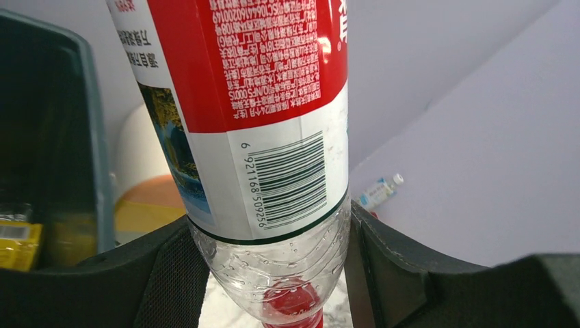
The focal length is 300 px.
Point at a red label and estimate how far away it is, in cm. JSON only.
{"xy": [254, 51], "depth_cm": 6.2}
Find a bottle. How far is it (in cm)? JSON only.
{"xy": [238, 61], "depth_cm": 6.2}
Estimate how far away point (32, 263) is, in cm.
35.1
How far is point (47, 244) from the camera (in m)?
0.353
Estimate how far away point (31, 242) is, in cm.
35.6
